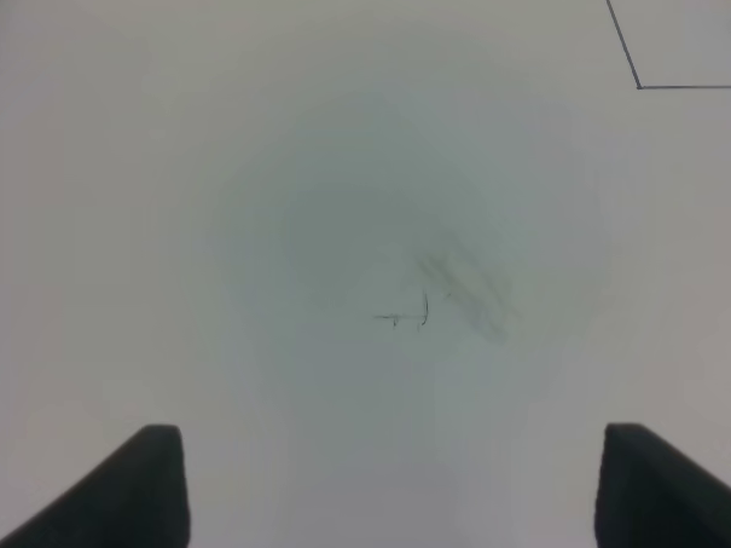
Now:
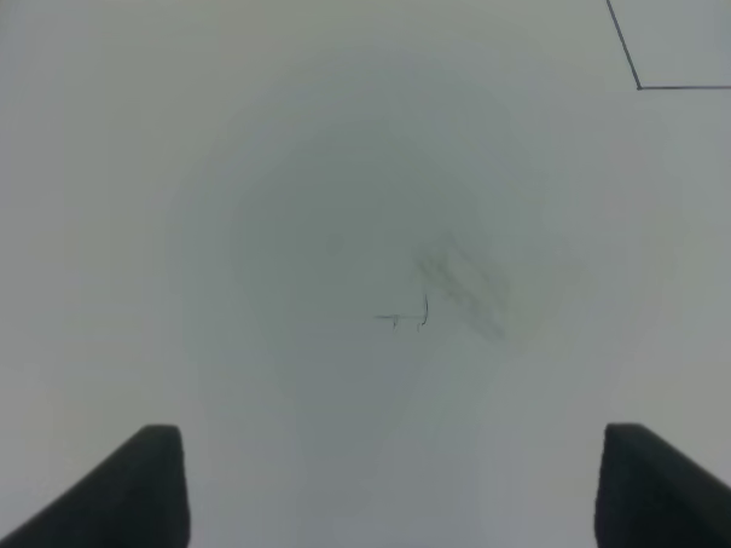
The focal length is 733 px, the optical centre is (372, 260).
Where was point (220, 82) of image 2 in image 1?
[219, 81]
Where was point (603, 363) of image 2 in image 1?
[603, 364]
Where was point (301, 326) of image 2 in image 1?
[300, 325]
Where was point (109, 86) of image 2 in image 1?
[107, 84]
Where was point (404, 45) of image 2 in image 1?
[403, 44]
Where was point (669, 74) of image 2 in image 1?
[669, 74]
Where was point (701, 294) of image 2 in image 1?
[701, 295]
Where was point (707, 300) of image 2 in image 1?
[707, 301]
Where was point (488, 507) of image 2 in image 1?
[488, 508]
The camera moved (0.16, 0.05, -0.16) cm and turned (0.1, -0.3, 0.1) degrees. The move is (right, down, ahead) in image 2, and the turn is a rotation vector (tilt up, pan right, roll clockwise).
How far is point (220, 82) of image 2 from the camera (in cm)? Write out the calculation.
Same point in image 1: (219, 81)
Lens distortion: small
Corrected for the turn = (219, 81) rotated by (-0.1, 0.3, -0.1) degrees = (223, 83)
Shift in x = 223 - 220 = 3 px, too small to triangulate
Depth by eye: about 50.1 cm
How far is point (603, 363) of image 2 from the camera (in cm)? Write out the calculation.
Same point in image 1: (603, 364)
Lens distortion: small
Corrected for the turn = (603, 364) rotated by (-0.1, 0.3, -0.1) degrees = (607, 365)
Shift in x = 607 - 603 = 4 px, too small to triangulate
Depth by eye: about 38.6 cm
